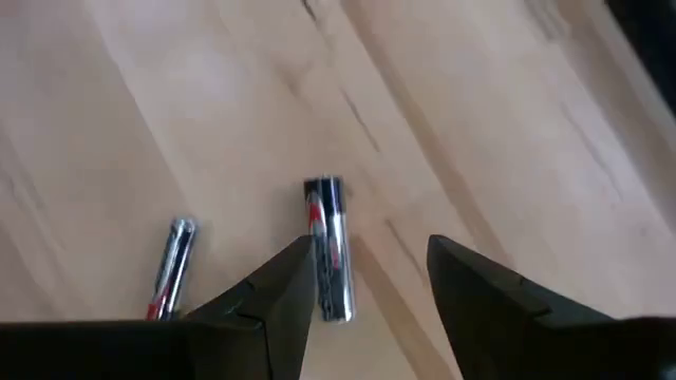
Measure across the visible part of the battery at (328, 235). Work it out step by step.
True size ≈ 5.2 cm
Edge pixels: (322, 176), (338, 322)
Size in the image = √((338 − 322)² + (322 − 176)²) = 147 px
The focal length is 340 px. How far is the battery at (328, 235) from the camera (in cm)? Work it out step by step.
Depth = focal length × true size ÷ size in the image = 340 × 5.2 ÷ 147 = 12.0 cm
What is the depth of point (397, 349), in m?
0.128
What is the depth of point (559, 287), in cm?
13.2
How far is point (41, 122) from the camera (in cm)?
12.9
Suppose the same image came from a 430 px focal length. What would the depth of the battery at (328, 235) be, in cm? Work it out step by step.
Depth = focal length × true size ÷ size in the image = 430 × 5.2 ÷ 147 = 15.2 cm
